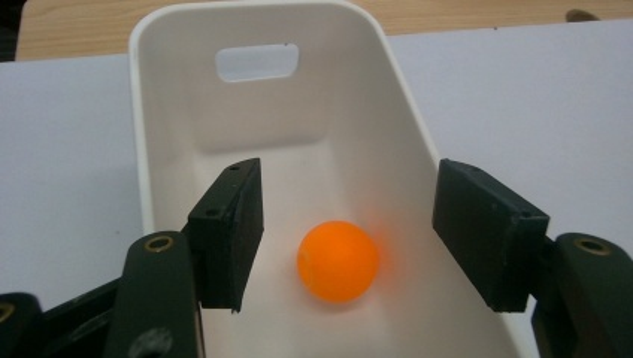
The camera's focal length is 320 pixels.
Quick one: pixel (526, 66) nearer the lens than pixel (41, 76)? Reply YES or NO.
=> NO
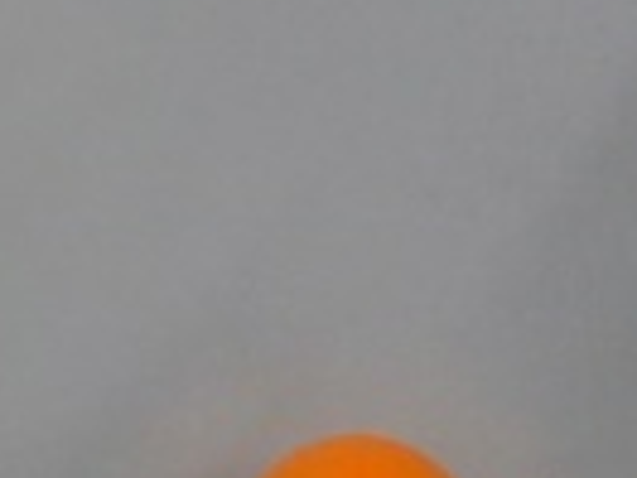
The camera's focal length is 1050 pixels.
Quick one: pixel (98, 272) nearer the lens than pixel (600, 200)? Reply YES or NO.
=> YES
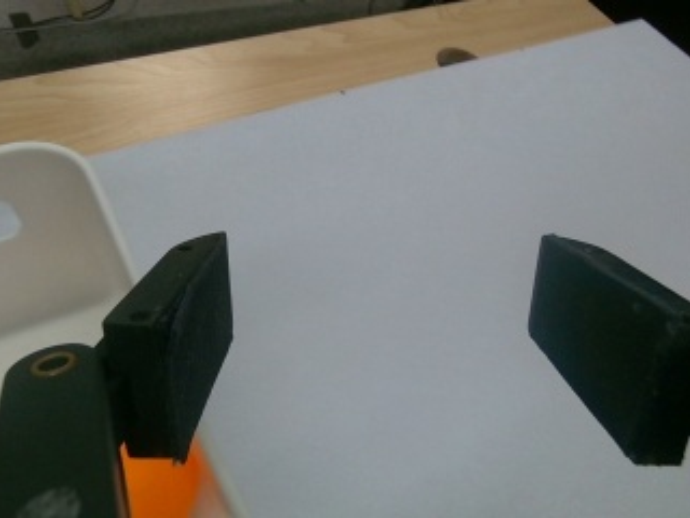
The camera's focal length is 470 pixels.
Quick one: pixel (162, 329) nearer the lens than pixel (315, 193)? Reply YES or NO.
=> YES
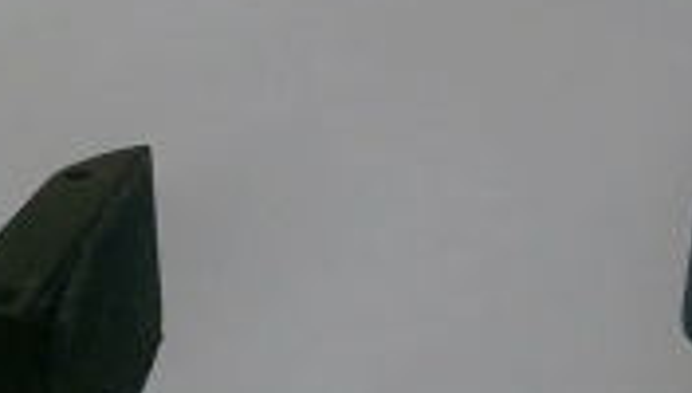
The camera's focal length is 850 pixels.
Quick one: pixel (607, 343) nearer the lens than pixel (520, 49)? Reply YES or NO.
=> YES
